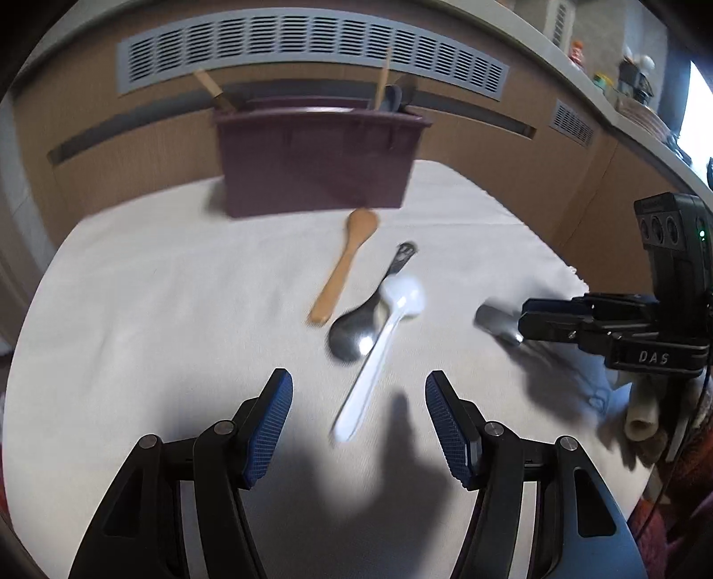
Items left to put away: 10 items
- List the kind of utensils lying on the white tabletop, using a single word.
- Spoons
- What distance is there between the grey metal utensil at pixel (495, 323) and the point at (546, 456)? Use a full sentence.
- The distance of the grey metal utensil at pixel (495, 323) from the point at (546, 456) is about 144 millimeters.
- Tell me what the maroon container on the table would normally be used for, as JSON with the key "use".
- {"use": "storing utensils"}
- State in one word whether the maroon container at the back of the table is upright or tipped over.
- Upright
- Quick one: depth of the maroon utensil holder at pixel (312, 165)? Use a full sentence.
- As far as I can tell, the maroon utensil holder at pixel (312, 165) is 215 millimeters from the camera.
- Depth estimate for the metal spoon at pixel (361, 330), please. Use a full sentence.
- Looking through the camera, the metal spoon at pixel (361, 330) is about 175 millimeters away.
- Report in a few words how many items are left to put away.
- 10 items left
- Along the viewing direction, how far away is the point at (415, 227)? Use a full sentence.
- From the viewpoint of this photo, the point at (415, 227) is 264 millimeters away.
